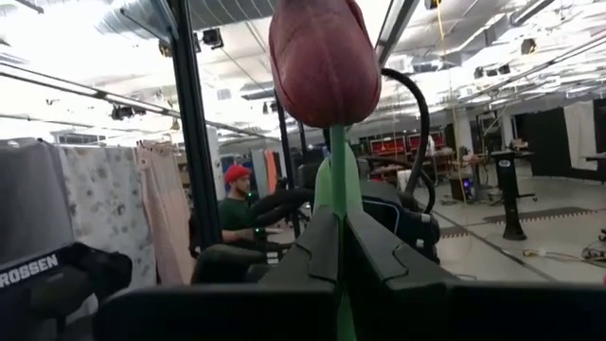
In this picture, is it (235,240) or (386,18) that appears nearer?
(235,240)

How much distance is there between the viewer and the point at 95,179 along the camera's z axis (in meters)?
2.195

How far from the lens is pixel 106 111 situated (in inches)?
167.95

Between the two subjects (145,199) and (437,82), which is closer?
(145,199)

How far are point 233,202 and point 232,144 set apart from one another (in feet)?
9.006

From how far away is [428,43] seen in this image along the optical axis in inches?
173.34

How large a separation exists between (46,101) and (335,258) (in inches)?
199.34

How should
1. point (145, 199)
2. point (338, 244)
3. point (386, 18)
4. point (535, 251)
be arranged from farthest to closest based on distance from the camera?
point (535, 251) > point (145, 199) > point (386, 18) > point (338, 244)

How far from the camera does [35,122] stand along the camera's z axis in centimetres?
385.5

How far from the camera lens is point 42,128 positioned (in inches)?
153.59

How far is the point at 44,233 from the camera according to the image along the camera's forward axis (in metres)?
1.654

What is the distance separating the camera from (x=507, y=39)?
4248 mm

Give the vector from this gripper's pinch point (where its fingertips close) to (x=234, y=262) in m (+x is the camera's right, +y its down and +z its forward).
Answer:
(-0.050, 0.037, 0.072)

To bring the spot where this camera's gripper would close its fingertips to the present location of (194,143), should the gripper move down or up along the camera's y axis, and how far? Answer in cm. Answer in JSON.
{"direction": "up", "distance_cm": 6.2}

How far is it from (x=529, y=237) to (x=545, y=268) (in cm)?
89.9

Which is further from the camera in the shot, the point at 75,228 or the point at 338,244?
the point at 75,228

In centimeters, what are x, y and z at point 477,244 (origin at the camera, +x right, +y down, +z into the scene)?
(217.6, 94.9, 378.4)

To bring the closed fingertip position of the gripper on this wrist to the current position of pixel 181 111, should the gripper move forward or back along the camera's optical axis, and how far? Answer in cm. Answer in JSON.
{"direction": "forward", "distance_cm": 44.5}

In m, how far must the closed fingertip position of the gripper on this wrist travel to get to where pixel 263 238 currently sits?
2.116

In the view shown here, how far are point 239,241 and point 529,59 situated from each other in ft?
16.608

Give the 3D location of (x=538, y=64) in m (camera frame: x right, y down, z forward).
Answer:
(3.498, -1.520, 4.514)

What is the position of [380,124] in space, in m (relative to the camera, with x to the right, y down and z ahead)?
(1.202, -0.663, 4.717)

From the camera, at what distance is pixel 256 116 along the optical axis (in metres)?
4.857

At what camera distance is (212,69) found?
406.5 cm

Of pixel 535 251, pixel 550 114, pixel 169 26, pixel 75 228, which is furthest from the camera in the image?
pixel 550 114

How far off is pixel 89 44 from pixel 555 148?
6.182 meters

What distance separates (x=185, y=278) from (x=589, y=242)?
4177 millimetres
